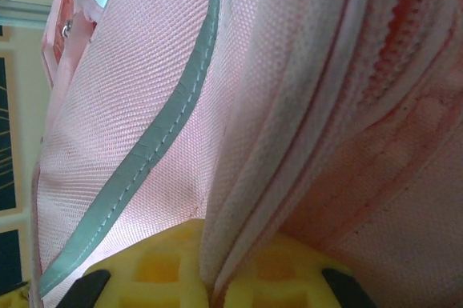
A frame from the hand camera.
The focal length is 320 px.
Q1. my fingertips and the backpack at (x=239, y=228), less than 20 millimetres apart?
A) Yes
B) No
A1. B

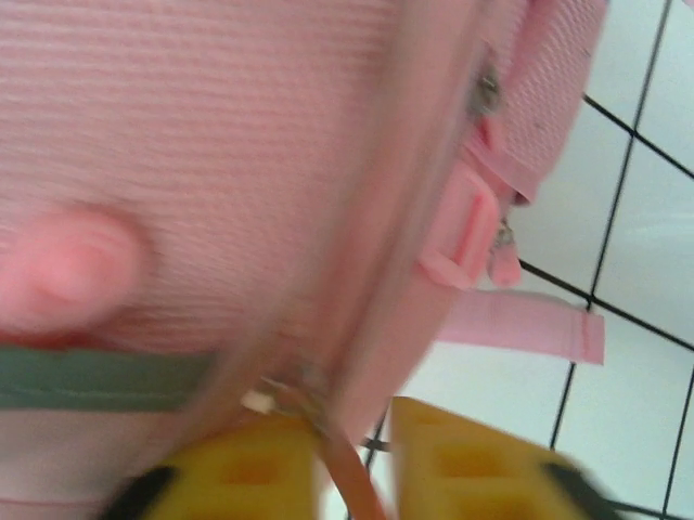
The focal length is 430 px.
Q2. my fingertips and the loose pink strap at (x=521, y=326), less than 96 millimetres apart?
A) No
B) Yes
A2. A

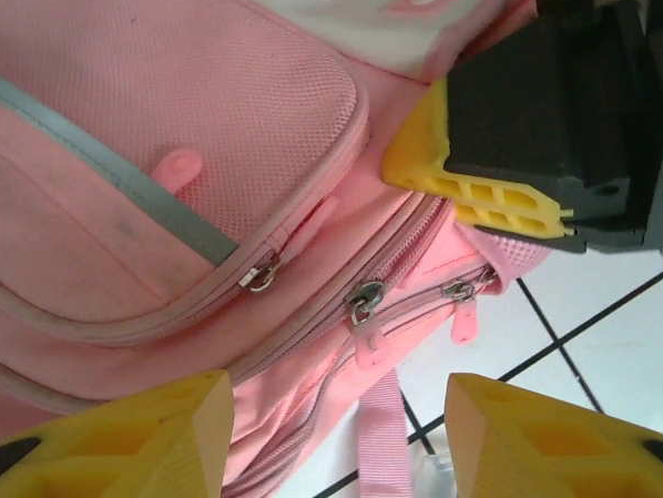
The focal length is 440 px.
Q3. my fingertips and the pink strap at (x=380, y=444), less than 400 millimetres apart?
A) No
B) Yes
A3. B

